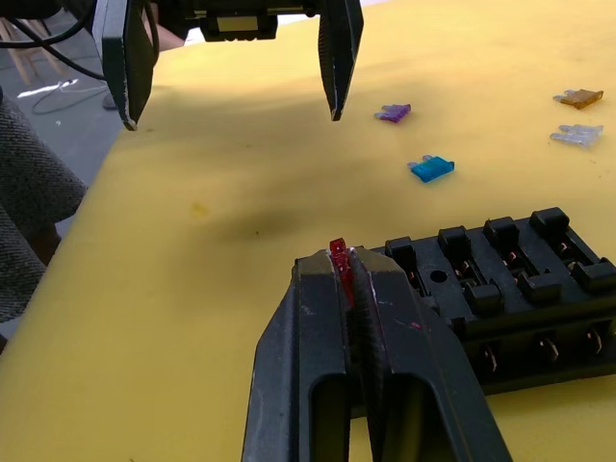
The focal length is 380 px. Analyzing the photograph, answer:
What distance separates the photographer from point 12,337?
0.188 metres

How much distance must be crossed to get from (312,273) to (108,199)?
0.766 ft

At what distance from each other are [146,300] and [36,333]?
6.0 cm

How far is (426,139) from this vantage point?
245 millimetres

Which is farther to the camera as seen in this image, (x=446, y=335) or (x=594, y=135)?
(x=594, y=135)

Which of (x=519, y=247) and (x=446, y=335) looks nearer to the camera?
(x=446, y=335)

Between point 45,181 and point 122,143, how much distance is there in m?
0.442

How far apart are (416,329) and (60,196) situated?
2.548 ft

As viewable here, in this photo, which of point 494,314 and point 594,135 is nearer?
point 494,314

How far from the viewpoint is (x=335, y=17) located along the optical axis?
15.7 cm

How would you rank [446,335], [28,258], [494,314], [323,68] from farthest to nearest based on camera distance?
1. [28,258]
2. [323,68]
3. [494,314]
4. [446,335]

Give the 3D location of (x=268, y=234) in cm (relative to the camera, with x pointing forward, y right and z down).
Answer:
(20.0, -2.2, 0.4)

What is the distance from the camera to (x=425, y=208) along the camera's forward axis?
19.9 centimetres

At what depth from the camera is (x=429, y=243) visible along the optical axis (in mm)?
143

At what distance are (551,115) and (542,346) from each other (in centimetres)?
18.4

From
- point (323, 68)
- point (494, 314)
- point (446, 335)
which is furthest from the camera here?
point (323, 68)

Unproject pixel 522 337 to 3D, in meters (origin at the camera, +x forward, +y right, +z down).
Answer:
(0.119, 0.068, 0.035)

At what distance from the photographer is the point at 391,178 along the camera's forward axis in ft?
0.725

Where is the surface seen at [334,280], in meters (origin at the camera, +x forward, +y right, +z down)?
(0.077, 0.005, 0.011)

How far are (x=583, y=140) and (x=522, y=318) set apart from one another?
0.523ft

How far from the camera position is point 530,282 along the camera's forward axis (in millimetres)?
117

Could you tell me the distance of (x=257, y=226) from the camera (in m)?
0.206

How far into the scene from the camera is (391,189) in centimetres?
21.4
